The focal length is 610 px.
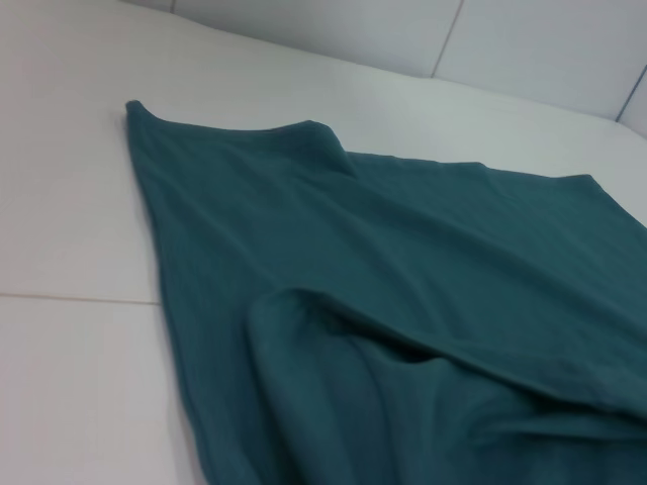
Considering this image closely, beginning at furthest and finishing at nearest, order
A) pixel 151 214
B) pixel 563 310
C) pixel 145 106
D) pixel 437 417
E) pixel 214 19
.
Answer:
pixel 214 19 > pixel 145 106 > pixel 563 310 > pixel 151 214 > pixel 437 417

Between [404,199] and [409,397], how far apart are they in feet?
0.76

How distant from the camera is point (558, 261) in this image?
0.51m

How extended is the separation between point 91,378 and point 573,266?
0.39m

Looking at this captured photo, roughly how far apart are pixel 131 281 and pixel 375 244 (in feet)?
0.58

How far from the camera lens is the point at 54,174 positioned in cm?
39.5

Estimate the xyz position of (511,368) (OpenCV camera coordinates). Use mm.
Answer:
(112, 71, 359)

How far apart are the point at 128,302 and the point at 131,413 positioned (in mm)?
73

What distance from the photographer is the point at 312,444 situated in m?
0.27

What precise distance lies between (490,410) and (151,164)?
0.904ft

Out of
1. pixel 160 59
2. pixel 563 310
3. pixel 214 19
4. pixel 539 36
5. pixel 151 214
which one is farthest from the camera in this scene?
pixel 539 36

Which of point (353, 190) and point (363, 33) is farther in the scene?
point (363, 33)

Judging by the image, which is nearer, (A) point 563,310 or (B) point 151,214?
(B) point 151,214

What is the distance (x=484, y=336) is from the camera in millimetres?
383

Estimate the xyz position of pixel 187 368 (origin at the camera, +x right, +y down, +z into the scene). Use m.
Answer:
(-0.060, 0.056, 0.286)

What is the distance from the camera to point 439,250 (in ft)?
1.52

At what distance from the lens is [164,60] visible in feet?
2.11

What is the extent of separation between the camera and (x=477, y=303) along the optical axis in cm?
41.4

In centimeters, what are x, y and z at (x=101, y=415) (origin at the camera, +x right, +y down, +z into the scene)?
(-8.8, 6.9, 25.4)

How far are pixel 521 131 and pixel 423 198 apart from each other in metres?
0.38

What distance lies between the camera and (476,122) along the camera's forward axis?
809mm

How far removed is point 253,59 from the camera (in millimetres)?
742

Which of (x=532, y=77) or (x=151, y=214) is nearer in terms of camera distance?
(x=151, y=214)
